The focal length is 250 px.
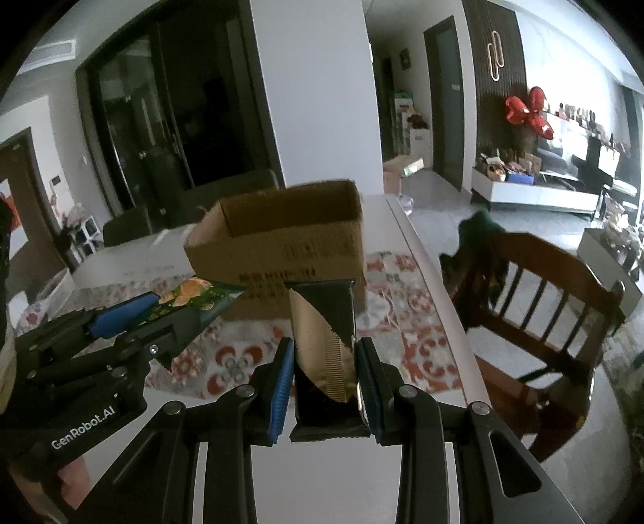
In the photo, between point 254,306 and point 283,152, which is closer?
point 254,306

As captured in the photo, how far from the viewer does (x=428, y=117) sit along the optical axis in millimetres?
2736

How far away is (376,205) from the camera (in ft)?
2.08

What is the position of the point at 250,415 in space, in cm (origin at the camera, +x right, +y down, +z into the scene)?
(-2.5, 4.5, 7.0)

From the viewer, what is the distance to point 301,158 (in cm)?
132.1

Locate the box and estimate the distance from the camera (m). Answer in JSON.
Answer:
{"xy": [281, 246], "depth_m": 0.278}

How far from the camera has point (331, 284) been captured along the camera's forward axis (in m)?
0.13

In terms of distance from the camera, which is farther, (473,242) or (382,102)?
(382,102)

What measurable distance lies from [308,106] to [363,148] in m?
0.40

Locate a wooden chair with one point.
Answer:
(543,298)

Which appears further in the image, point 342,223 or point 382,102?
point 382,102

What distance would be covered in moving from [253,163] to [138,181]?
1007 mm

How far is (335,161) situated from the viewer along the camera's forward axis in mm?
1338

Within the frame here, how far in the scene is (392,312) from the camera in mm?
350

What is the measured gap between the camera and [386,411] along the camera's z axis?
71 mm

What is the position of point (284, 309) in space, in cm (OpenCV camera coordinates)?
(-6.0, 4.6, 35.5)

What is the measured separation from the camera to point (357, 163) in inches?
52.95

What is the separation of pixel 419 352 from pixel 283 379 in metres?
0.25

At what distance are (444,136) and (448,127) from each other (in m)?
0.15
